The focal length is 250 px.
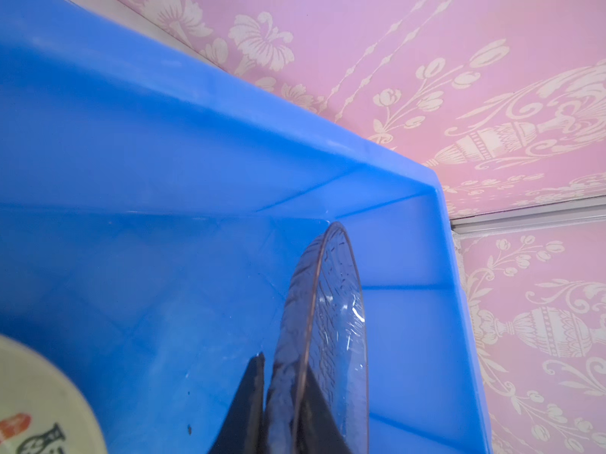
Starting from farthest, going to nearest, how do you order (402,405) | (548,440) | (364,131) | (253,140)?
(548,440) → (364,131) → (402,405) → (253,140)

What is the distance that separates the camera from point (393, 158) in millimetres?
141

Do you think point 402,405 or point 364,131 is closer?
point 402,405

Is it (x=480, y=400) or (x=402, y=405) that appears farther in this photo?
(x=402, y=405)

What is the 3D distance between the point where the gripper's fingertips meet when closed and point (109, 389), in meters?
0.077

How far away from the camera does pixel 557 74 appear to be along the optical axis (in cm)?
23.3

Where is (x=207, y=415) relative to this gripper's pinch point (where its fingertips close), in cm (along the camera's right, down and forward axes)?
(-4.2, 4.6, 3.8)

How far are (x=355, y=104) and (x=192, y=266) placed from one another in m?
0.210

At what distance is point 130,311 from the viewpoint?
114 millimetres

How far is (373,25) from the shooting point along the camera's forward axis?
0.182 meters

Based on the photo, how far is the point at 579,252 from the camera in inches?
20.32

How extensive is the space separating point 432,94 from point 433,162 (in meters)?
0.140

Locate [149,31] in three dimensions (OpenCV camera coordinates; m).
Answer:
(-0.106, -0.127, 0.165)

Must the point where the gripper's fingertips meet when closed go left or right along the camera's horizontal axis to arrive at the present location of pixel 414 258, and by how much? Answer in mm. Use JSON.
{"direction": "right", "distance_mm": 90}

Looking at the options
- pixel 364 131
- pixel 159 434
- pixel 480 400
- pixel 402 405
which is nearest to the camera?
pixel 159 434

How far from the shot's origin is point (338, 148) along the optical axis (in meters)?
0.102

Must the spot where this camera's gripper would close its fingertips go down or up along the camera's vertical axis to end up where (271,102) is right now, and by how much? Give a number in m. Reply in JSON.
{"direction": "up", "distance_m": 0.086}

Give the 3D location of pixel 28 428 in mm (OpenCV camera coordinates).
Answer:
(-93, 64, 79)

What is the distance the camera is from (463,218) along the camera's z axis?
2.021 feet

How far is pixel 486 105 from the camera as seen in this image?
265 mm

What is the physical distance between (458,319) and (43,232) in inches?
9.55

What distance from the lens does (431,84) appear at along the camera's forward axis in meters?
0.235

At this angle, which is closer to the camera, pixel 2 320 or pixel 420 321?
pixel 2 320

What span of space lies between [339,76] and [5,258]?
23.9 centimetres

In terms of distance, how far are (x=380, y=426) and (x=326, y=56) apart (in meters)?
0.280

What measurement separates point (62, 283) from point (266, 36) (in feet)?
0.628

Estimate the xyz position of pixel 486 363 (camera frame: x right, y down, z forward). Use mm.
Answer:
(378, 265, 574)
